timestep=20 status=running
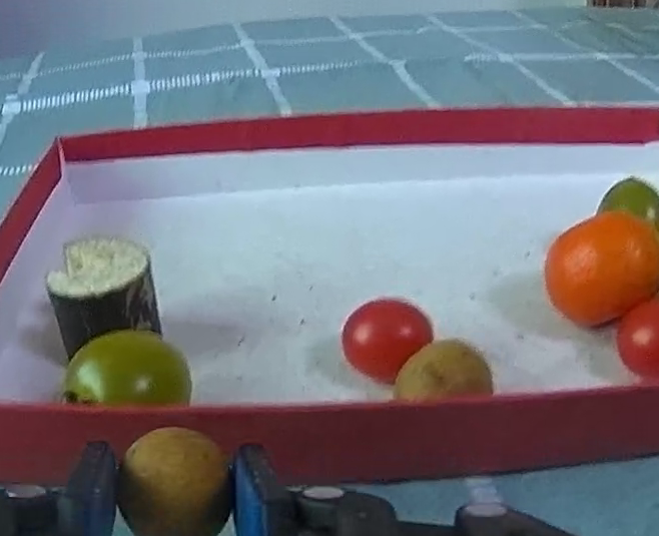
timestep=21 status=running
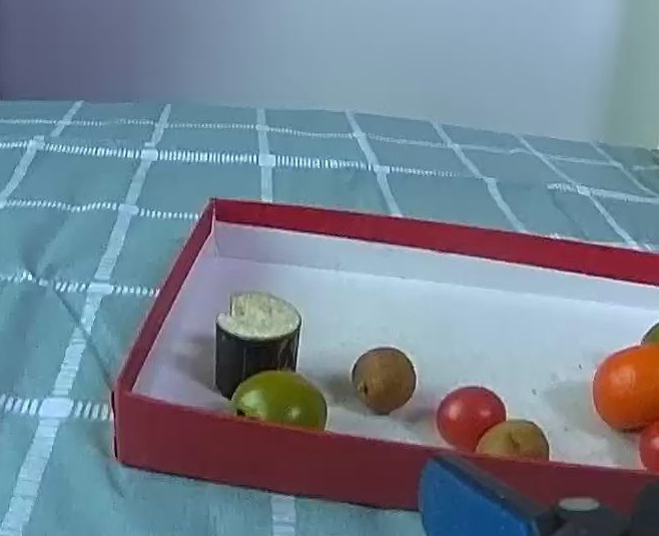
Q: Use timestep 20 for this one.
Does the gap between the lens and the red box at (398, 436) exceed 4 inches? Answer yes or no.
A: yes
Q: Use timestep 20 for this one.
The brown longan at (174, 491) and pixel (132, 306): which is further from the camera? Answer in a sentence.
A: That's pixel (132, 306).
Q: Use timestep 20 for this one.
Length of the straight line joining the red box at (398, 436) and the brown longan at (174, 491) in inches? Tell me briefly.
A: Around 3 inches.
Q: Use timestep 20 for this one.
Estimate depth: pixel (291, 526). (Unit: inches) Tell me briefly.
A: 4 inches or so.
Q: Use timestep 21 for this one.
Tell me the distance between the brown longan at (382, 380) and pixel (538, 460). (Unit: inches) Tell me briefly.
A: About 3 inches apart.
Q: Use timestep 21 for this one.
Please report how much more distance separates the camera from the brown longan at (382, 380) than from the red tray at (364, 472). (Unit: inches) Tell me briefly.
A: 2 inches more distance.
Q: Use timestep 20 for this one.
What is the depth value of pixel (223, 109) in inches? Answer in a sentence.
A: It's roughly 18 inches from the lens.
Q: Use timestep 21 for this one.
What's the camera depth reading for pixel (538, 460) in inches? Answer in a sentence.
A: I'd say 9 inches.
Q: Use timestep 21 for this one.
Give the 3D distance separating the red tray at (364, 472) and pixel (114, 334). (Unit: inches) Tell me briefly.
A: Close to 6 inches.
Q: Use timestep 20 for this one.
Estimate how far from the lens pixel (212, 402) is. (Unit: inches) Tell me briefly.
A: Close to 9 inches.
